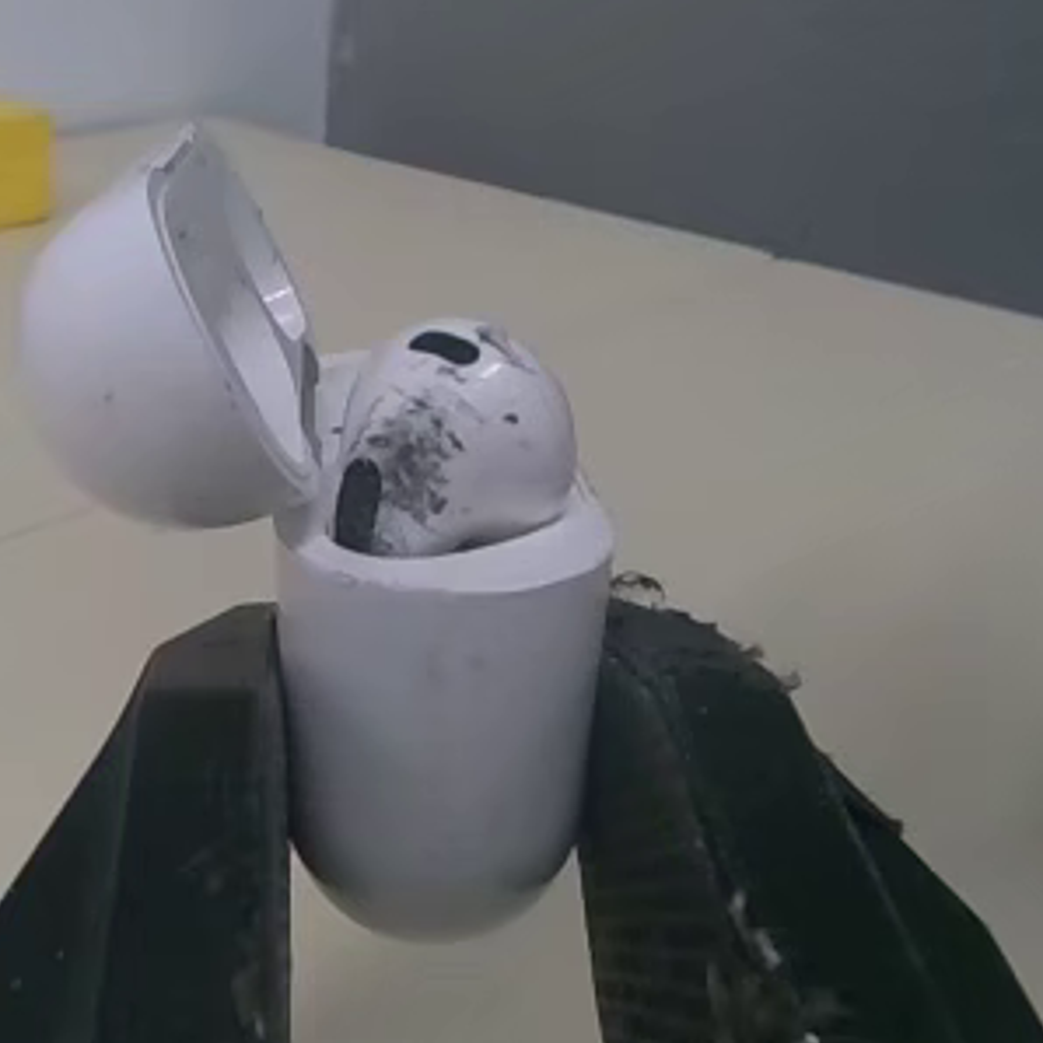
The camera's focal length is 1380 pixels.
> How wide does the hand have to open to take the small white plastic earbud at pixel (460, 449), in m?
0.013 m
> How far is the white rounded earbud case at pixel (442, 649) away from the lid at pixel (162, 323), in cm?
2.3 cm
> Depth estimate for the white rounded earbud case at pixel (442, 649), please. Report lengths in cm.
7.5 cm
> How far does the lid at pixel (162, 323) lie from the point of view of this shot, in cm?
7.1 cm
